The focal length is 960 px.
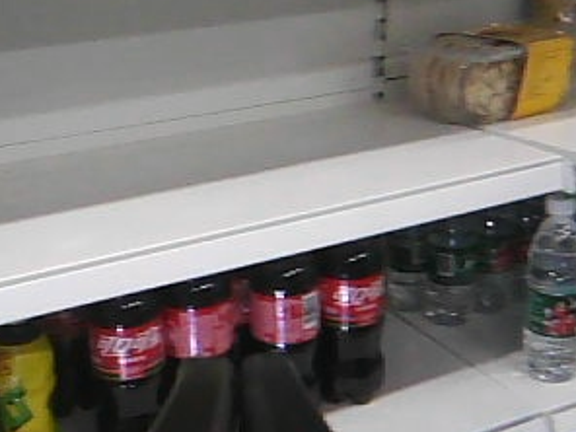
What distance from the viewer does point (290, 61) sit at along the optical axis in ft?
3.874

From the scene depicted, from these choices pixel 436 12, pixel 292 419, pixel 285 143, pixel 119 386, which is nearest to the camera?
pixel 292 419

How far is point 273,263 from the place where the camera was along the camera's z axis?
101.9 centimetres

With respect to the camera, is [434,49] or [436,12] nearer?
[434,49]

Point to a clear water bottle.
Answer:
[553, 287]

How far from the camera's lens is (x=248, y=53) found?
1.150 meters

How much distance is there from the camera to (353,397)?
3.617 ft

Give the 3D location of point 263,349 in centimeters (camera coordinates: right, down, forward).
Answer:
(-2.7, 14.5, 104.8)

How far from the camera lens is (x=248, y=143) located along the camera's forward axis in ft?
3.549

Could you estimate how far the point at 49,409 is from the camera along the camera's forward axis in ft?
3.116

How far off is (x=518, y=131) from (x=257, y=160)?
0.294 metres

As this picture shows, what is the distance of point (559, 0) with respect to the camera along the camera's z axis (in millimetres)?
1271

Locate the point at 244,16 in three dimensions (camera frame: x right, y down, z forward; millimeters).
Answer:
(-52, -237, 1133)

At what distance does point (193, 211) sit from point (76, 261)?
0.466ft

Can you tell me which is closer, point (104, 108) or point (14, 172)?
point (14, 172)

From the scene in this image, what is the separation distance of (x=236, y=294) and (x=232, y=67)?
0.285 m

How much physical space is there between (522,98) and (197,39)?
1.243 ft

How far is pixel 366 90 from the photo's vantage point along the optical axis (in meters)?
1.245
